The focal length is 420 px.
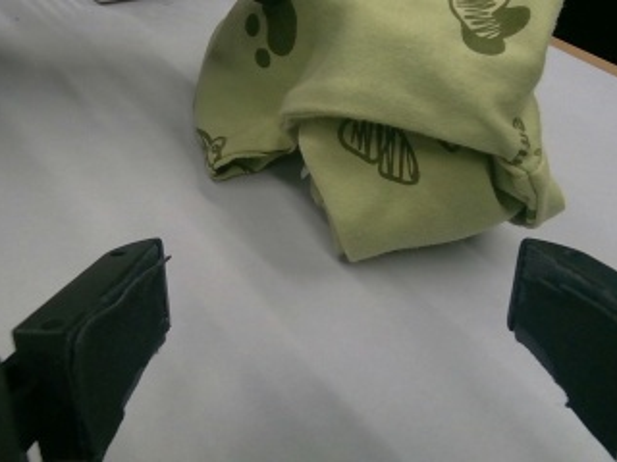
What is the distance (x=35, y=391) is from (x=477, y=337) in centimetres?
13.8

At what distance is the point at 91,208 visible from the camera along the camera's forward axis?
0.16m

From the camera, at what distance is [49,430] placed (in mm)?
61

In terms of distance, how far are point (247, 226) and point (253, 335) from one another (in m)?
0.05

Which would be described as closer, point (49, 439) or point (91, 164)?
point (49, 439)

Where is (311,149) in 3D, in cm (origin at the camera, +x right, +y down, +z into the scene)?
(0.1, -2.8, 14.2)

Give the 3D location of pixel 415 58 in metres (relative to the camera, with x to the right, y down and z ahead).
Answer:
(0.031, -0.050, 0.122)

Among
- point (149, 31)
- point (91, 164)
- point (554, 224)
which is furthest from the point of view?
point (149, 31)

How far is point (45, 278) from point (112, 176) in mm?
55

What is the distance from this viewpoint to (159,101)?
0.715 ft

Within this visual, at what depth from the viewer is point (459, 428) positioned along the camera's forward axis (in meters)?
0.13

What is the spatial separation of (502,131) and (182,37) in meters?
0.22

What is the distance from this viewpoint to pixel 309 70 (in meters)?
0.14

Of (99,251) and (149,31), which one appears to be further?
(149,31)

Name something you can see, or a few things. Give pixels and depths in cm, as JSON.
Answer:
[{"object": "cloth", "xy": [398, 106], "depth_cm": 12.4}]

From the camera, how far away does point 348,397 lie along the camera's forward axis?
0.423 ft

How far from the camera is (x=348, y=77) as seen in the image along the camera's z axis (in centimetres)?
12.4

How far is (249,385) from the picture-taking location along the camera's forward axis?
126 millimetres
